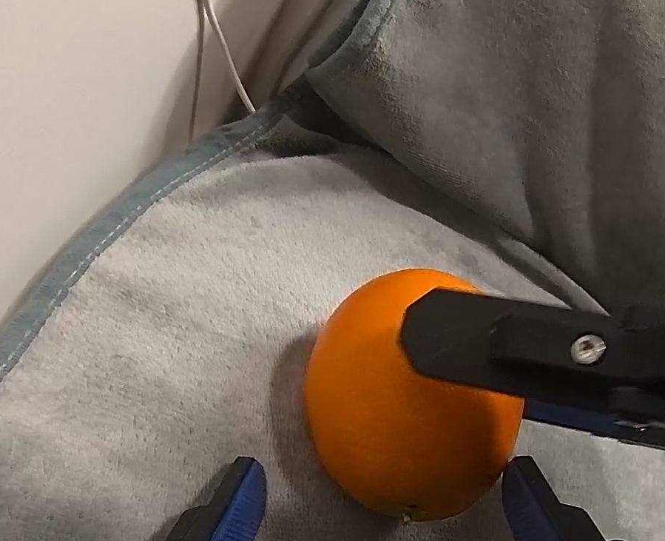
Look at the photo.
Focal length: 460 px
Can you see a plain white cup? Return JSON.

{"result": false}

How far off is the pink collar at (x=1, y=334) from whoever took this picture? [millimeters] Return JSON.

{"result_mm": null}

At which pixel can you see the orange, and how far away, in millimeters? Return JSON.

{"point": [413, 406], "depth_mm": 102}

